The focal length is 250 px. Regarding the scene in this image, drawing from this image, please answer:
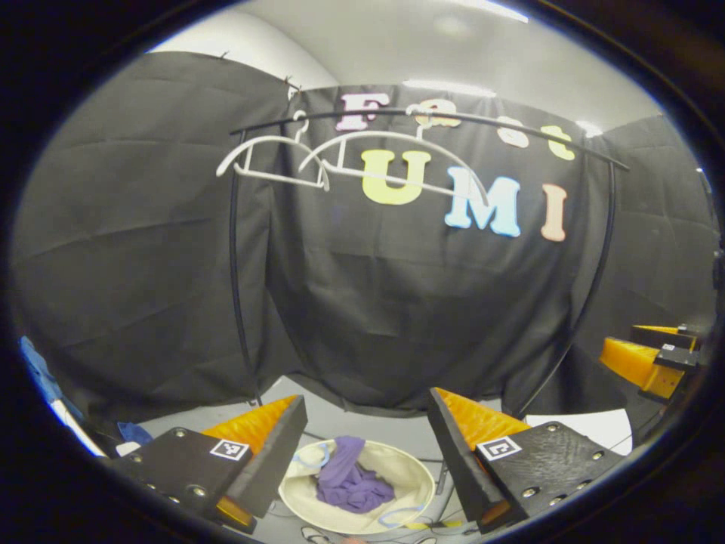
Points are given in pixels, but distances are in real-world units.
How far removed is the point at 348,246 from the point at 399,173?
1.518 ft

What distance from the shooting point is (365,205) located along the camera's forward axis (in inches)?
40.49

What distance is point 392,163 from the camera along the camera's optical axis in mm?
1038

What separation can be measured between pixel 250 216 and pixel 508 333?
53.20 inches

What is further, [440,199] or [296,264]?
[296,264]

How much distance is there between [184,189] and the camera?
76.5 cm

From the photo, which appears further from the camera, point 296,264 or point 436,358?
point 296,264

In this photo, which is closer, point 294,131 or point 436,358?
point 436,358

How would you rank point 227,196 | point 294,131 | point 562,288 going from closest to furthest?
point 562,288 → point 227,196 → point 294,131

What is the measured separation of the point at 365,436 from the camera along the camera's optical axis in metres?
1.010

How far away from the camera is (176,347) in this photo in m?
0.774

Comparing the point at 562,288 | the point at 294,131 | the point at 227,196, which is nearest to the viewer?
the point at 562,288

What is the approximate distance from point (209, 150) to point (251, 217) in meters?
0.462

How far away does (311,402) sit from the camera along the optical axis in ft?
4.073

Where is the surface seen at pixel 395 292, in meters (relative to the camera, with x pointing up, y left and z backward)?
(-0.095, -0.137, -0.996)

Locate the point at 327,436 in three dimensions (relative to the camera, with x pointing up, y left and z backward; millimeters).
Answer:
(-995, 186, -997)

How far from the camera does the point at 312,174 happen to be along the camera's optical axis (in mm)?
1122

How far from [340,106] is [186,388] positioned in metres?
1.916

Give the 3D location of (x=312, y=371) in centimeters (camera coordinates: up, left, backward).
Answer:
(-66.0, 29.4, -128.3)

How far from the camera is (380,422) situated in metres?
1.108

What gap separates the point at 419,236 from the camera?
95.0cm

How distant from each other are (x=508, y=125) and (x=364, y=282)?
0.859 meters

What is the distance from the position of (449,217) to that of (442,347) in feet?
2.058
